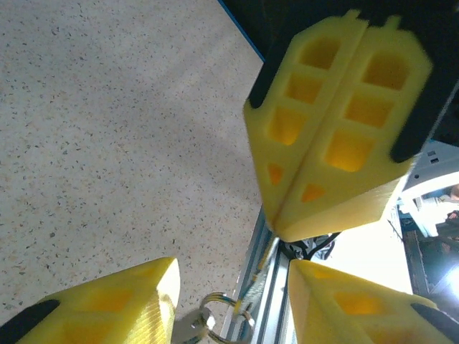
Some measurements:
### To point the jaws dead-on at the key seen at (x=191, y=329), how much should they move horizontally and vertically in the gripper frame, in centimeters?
3.9 cm left; 18.1 cm down.

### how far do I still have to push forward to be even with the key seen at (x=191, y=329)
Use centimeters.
Approx. 9.9 cm.

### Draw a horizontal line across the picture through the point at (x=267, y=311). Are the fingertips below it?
No.

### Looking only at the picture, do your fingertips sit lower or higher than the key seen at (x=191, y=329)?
Higher.

